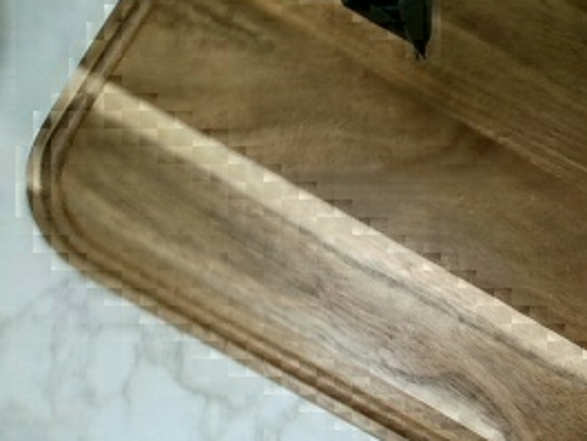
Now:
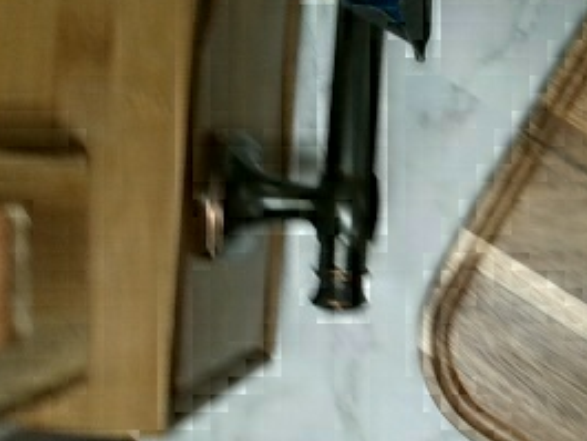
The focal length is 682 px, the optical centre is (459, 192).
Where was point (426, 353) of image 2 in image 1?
[36, 193]
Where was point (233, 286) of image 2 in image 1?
out of view
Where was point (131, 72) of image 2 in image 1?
out of view
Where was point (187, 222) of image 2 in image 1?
out of view
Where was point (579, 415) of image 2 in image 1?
[200, 248]
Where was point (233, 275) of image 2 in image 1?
out of view
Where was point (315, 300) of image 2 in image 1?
out of view
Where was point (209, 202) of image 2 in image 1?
out of view
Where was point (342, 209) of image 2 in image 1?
out of view
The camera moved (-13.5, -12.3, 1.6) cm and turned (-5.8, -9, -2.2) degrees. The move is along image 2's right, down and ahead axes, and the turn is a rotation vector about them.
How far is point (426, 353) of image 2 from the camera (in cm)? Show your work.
In image 1: (36, 193)
Lens distortion: small
With the camera's turn undone = (36, 193) rotated by (5.8, 9, 2.2) degrees = (172, 113)
Shift in x = 172 - 426 = -254 px
Pixels from centre = 172 - 459 = -287 px
Depth = (focal length · move right - pixels from centre · move ahead) / shift = (682 · (-13.5) - (-287) · 1.6) / (-254) = (-9207 - (-459.2)) / (-254) = -8747.8 / (-254) = 34.4 cm
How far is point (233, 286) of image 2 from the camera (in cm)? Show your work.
In image 1: out of view, so can't triangulate
Depth by eye ≈ 29.7 cm
